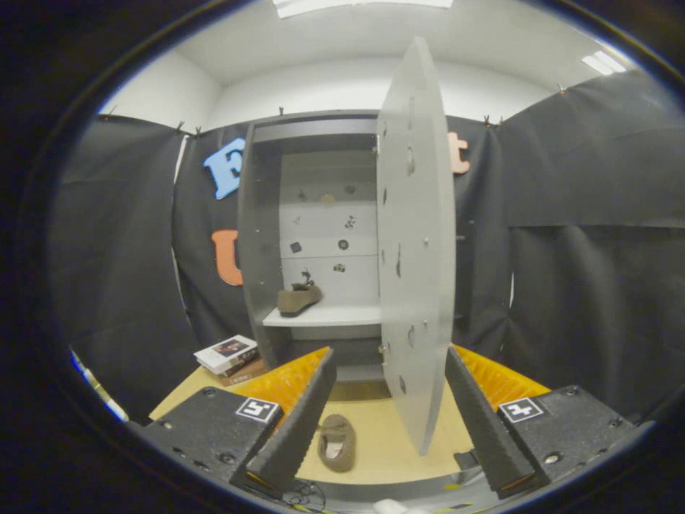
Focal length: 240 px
Find the distance between the spot at pixel column 268, row 232 and the camera. Report lengths in cm.
=> 28
What distance separates the spot at pixel column 331, row 202 from the camera? Report lengths in cm.
=> 32
Compute the depth of the spot at pixel column 343, row 304 in camera coordinates. Report lengths in cm.
=> 30
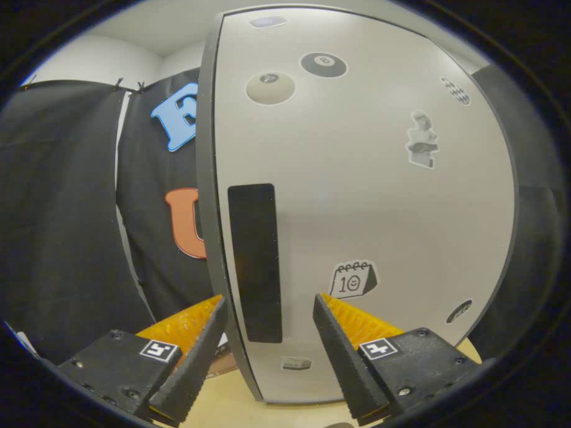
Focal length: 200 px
Find the distance between the spot at pixel column 387, row 346 and the camera. Report lengths in cm.
=> 6
What distance separates the spot at pixel column 148, row 341 from the camera? Report lengths in cm.
=> 6
Compute the depth of the spot at pixel column 145, row 269 in camera coordinates. Report lengths in cm.
=> 76
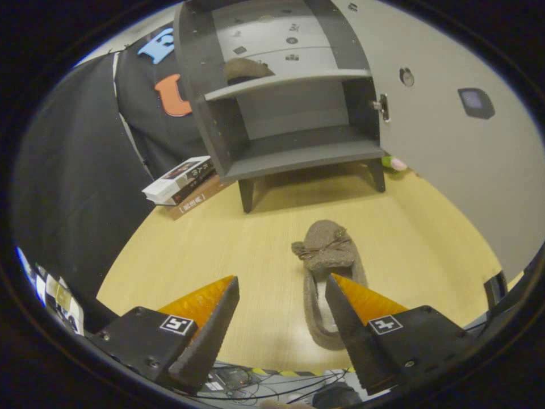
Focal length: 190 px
Find the distance between the spot at pixel column 180, row 190 and the camera. Report lengths in cm.
=> 22
What distance separates the spot at pixel column 220, row 130 from the camera? Report lengths in cm.
=> 15
Compute the depth of the spot at pixel column 185, row 170 in camera coordinates. Report lengths in cm.
=> 23
